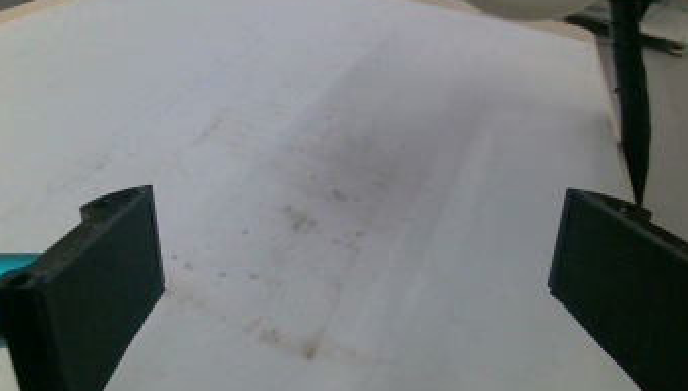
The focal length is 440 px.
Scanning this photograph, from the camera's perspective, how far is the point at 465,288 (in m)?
0.21

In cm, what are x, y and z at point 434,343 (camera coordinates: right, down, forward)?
(3.8, 6.2, 18.9)

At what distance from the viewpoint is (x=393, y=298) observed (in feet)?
0.67

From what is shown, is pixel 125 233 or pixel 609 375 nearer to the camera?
pixel 125 233

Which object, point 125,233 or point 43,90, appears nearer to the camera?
point 125,233

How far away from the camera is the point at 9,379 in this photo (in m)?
0.15

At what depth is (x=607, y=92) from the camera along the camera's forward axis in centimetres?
40.9

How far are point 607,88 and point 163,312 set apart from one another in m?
0.42

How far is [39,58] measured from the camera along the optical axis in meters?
0.33

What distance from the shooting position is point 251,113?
0.31m

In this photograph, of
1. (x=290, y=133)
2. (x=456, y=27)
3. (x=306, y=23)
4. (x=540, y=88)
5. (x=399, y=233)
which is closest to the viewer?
(x=399, y=233)

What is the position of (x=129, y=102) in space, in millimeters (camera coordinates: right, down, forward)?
(-148, -64, 295)

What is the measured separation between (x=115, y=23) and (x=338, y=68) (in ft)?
0.69

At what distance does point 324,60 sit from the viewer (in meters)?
0.39

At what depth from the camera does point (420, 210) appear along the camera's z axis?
0.25 metres

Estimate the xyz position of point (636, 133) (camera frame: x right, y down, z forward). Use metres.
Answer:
(0.209, -0.045, 0.330)

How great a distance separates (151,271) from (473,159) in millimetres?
245

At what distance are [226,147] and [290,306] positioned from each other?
122 millimetres

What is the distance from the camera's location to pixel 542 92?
391 millimetres

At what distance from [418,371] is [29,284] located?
15.2cm

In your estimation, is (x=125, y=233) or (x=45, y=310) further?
(x=125, y=233)

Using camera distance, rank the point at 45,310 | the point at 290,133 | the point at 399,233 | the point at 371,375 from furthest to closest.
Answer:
1. the point at 290,133
2. the point at 399,233
3. the point at 371,375
4. the point at 45,310

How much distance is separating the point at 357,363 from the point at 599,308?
0.358ft
